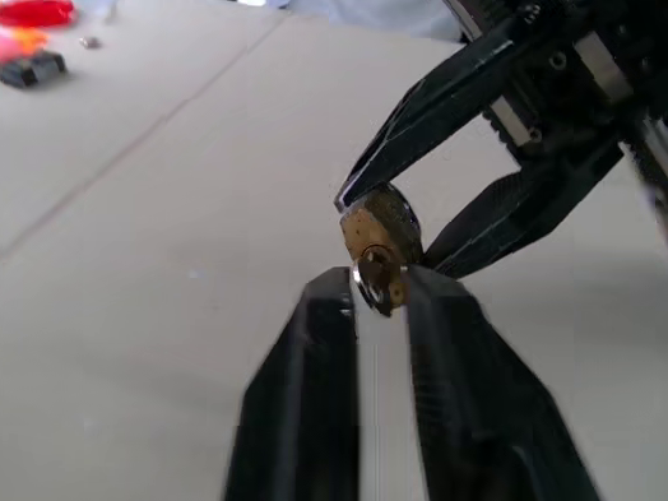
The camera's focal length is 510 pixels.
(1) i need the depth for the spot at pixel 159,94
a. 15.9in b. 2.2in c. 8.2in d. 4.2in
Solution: a
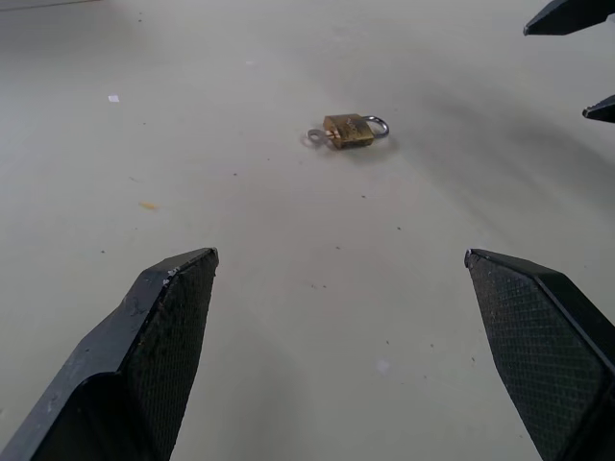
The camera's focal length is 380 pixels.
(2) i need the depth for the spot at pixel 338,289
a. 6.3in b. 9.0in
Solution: a
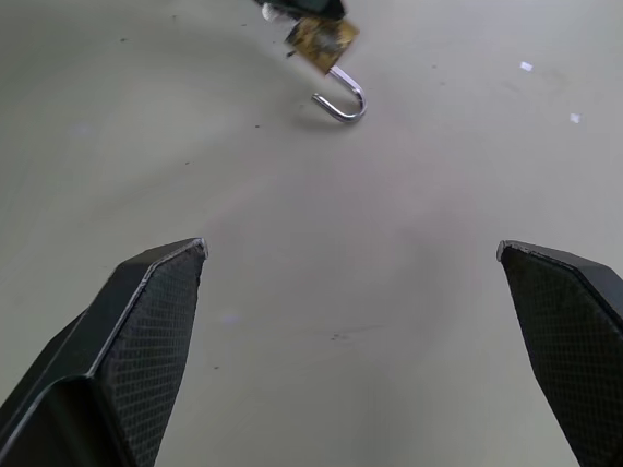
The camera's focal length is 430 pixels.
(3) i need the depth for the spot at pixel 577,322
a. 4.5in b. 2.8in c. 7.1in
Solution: b
